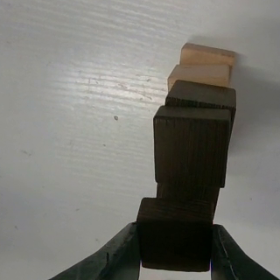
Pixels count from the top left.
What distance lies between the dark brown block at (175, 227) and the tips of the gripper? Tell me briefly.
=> Approximately 1.1 centimeters.
